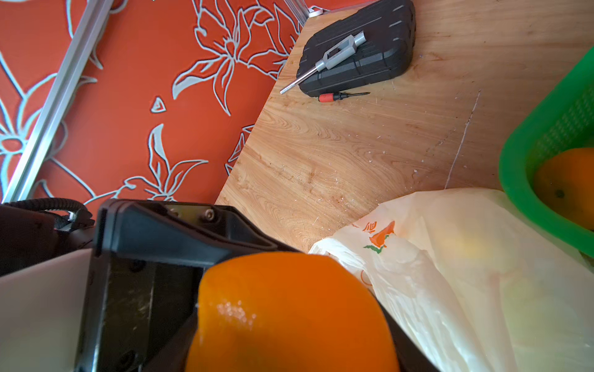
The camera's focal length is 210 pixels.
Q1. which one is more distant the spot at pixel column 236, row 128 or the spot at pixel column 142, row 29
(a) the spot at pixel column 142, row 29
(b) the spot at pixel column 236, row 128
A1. b

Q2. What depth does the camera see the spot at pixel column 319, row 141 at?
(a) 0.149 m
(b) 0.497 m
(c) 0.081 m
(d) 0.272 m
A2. b

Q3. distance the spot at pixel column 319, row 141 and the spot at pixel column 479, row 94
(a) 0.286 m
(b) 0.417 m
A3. a

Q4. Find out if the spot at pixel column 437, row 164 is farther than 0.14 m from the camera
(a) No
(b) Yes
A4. b

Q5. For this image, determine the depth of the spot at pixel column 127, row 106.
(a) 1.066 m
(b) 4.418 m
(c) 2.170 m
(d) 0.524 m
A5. d

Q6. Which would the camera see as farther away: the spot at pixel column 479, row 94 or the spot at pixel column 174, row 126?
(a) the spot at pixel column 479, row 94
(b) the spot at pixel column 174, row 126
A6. b

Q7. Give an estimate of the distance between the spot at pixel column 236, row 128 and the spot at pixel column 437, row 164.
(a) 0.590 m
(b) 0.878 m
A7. a

